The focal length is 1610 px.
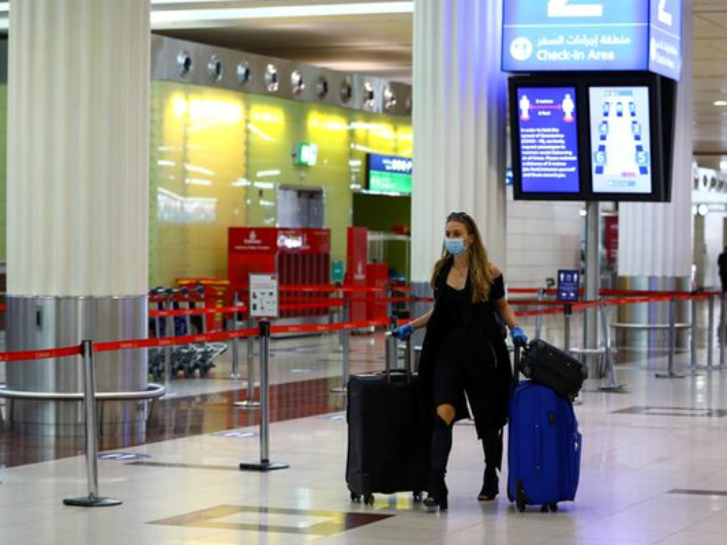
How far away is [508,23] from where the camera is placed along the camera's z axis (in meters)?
15.7

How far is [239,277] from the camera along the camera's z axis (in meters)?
25.2

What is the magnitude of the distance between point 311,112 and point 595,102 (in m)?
12.3

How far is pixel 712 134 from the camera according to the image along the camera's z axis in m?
53.0

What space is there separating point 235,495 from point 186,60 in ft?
52.4

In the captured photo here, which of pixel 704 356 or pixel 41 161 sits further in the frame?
pixel 704 356

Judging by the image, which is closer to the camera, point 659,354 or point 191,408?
point 191,408

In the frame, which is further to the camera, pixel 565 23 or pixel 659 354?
pixel 659 354

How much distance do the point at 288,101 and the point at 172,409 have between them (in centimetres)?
1354

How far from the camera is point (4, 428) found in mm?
12429

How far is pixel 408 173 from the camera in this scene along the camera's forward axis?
3147cm

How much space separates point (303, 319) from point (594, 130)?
1159 centimetres

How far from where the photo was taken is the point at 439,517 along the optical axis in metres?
8.43

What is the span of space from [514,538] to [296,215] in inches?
793

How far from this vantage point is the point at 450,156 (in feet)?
51.2

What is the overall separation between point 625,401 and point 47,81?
20.5ft

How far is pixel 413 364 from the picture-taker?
52.2 feet

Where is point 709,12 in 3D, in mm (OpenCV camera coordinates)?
(5587, -4192, 25907)

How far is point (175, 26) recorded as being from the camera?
1059 inches

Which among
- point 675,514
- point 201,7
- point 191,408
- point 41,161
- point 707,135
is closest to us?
point 675,514

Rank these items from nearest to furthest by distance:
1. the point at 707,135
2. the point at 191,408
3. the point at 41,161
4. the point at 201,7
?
1. the point at 41,161
2. the point at 191,408
3. the point at 201,7
4. the point at 707,135

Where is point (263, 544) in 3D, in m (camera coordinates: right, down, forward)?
(-0.46, 1.27, 7.55)

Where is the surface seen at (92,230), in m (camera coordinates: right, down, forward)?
(-2.03, -0.31, 12.11)
